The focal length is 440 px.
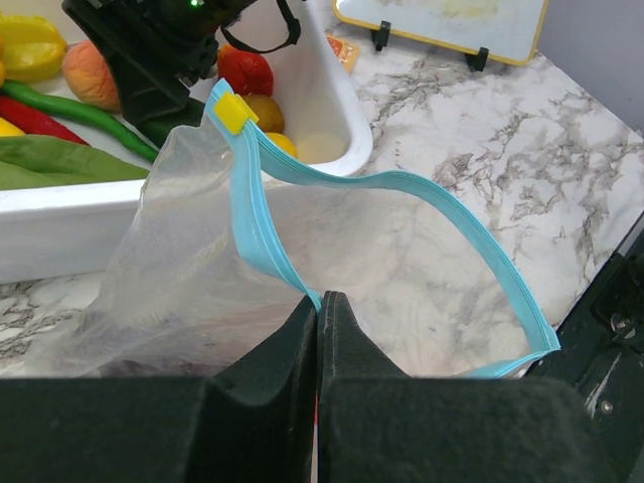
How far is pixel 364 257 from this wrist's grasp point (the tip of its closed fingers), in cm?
29.1

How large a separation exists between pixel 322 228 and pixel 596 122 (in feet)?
1.611

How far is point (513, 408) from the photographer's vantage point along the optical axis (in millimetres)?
31

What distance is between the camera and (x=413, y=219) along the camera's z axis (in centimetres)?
47.3

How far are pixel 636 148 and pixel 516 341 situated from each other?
1.389ft

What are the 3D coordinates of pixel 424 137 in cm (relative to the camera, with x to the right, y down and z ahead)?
(12.8, -12.9, 53.8)

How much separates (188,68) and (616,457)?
50.9 cm

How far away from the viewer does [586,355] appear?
0.437m

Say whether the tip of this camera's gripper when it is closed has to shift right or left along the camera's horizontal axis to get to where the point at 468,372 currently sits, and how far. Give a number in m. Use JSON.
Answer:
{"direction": "right", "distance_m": 0.123}

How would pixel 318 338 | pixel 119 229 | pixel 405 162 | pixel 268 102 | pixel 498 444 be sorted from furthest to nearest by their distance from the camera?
pixel 405 162
pixel 268 102
pixel 119 229
pixel 318 338
pixel 498 444

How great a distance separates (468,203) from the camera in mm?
503

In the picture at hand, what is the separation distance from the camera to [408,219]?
472mm

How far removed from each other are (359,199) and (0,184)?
30.9cm

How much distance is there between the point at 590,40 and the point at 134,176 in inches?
28.05

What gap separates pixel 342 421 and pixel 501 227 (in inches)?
20.09

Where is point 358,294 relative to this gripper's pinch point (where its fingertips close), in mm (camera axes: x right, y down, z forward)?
(35, 30, 267)

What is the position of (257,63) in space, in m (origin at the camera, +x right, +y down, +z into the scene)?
(-0.065, -0.181, 0.449)

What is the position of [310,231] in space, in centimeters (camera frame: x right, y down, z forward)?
(-1.1, -0.9, 43.7)

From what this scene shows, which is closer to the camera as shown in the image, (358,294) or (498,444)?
(498,444)

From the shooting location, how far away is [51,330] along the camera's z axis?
344 millimetres

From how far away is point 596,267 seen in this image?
500mm

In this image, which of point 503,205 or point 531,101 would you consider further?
point 531,101

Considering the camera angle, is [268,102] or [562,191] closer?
[268,102]

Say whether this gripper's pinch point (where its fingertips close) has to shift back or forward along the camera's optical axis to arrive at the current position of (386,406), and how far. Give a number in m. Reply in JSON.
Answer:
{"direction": "back", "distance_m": 0.117}

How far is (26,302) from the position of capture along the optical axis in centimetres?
35.0

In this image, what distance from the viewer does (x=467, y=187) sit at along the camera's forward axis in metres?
0.515

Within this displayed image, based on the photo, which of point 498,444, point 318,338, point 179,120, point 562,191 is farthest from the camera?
point 562,191
